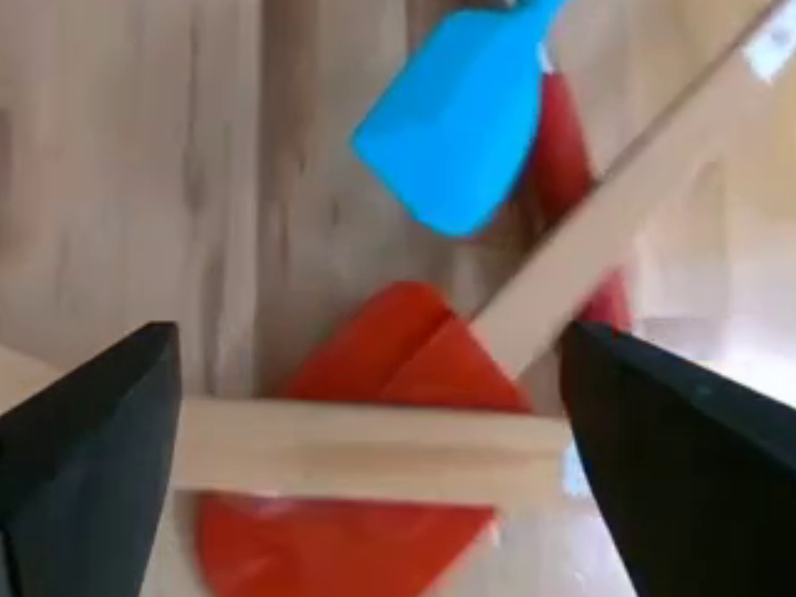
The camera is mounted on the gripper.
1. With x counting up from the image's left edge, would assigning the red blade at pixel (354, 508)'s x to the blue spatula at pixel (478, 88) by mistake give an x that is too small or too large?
Too small
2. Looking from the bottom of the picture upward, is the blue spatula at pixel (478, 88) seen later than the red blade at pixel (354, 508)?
Yes
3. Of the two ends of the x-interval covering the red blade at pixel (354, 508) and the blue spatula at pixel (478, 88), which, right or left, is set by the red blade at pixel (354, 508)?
Left
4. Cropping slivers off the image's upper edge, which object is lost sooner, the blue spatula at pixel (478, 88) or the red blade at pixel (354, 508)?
The blue spatula
